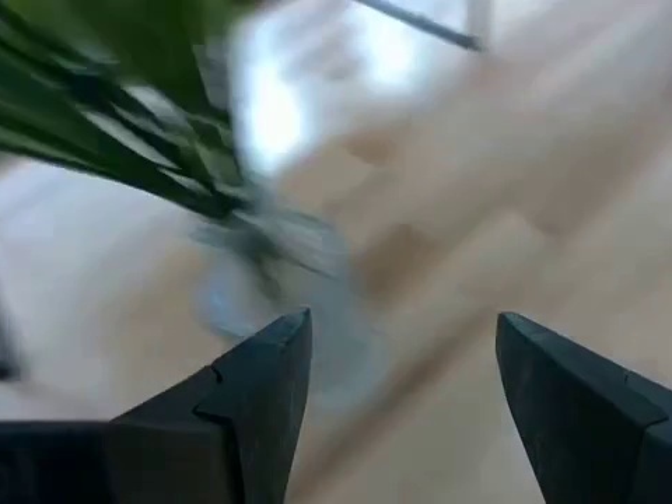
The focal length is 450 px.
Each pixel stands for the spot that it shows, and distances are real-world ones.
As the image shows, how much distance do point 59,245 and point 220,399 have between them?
33.1 centimetres

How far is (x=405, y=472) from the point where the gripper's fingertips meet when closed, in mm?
138

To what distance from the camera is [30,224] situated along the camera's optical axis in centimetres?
35.7

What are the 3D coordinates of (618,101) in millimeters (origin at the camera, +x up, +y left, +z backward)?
(117, -219, -334)

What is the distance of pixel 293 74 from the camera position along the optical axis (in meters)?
0.417

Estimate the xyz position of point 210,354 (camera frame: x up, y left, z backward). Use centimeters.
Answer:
(-6.0, 7.2, -26.9)

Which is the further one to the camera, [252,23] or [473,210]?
[252,23]

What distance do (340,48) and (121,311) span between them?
30.0 cm

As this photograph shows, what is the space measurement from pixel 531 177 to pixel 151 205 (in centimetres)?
27.6

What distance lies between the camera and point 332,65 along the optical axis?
0.417m

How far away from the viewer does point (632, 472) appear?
0.058 m

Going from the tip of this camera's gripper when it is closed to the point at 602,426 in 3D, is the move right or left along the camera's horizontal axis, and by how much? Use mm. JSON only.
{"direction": "right", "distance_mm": 21}

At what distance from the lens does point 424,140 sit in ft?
1.124

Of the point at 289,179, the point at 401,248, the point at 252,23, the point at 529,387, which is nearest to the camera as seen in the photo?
the point at 529,387

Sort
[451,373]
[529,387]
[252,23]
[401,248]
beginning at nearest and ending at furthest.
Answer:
[529,387] < [451,373] < [401,248] < [252,23]

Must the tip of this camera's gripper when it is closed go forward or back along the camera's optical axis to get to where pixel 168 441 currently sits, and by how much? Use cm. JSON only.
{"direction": "back", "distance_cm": 6.3}

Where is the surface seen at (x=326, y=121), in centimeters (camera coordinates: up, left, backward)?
(10.7, 0.7, -37.3)

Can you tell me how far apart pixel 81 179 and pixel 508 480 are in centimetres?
37.1

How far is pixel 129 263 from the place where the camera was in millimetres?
318

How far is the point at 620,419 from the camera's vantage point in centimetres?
6.0

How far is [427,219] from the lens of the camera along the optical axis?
300mm

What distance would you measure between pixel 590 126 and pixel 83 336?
1.235 feet

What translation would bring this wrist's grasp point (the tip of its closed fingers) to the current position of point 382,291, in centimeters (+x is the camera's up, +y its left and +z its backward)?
(-0.4, -1.0, -16.5)

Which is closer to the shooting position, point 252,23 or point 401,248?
point 401,248

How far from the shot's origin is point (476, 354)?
0.792 ft

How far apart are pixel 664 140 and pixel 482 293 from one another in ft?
0.612

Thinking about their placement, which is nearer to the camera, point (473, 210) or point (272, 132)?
point (473, 210)
